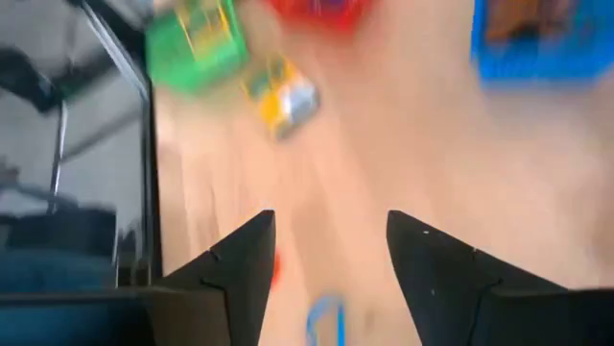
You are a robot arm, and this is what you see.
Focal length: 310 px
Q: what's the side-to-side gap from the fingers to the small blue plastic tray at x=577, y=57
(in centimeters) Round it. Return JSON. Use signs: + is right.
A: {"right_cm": 21}
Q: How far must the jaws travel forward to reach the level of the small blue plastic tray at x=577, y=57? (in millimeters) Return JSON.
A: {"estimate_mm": 169}
